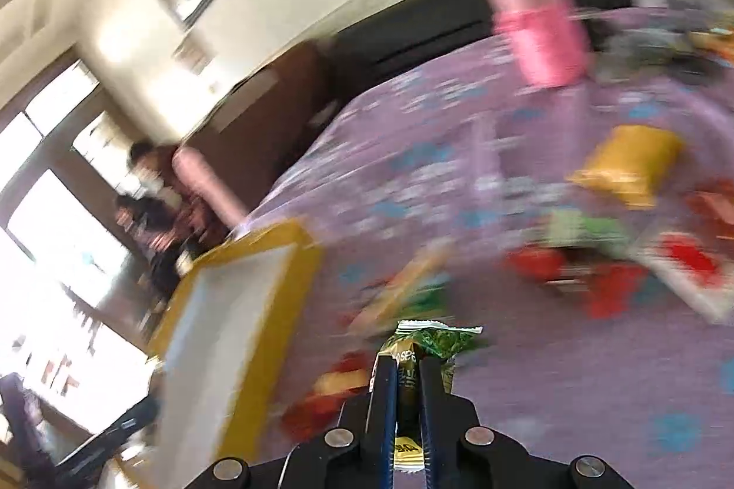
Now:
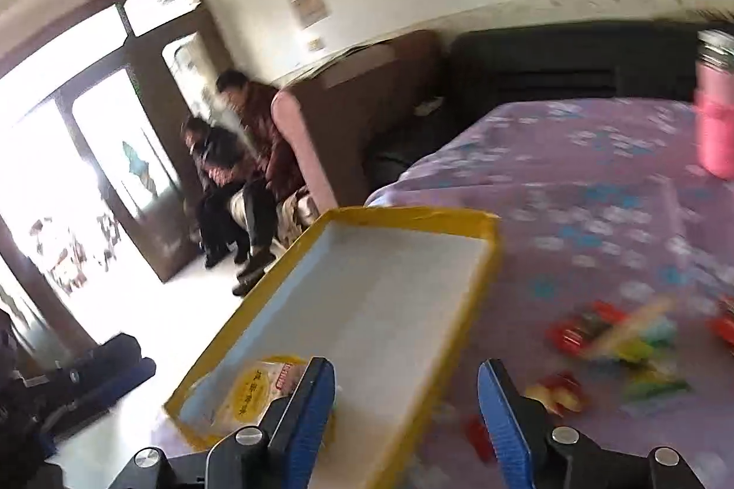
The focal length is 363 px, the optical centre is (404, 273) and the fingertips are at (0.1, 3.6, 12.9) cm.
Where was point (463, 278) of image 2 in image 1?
[270, 287]
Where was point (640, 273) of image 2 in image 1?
[442, 226]
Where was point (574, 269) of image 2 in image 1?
[378, 245]
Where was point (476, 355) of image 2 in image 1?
[293, 355]
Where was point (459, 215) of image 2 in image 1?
[278, 228]
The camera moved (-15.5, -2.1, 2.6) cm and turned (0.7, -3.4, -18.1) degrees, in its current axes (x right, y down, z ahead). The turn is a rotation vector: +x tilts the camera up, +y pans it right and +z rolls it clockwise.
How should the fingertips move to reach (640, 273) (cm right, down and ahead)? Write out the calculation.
In image 1: (442, 226)
Lens distortion: too large to triangulate
Depth by eye ≈ 27.8 cm
Right of the camera ≈ 21.4 cm
Down from the camera ≈ 0.0 cm
From the fingertips = (right, down, depth) - fingertips = (21.4, 0.0, 27.8) - (0.1, 3.6, 12.9) = (21.3, -3.6, 14.9) cm
Between the fingers? no
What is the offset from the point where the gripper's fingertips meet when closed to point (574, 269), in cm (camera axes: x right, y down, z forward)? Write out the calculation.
In image 1: (378, 245)
Lens distortion: too large to triangulate
Depth by eye ≈ 31.3 cm
Right of the camera ≈ 16.0 cm
Down from the camera ≈ -0.3 cm
From the fingertips = (right, down, depth) - fingertips = (16.0, -0.3, 31.3) - (0.1, 3.6, 12.9) = (15.9, -3.9, 18.4) cm
Between the fingers? no
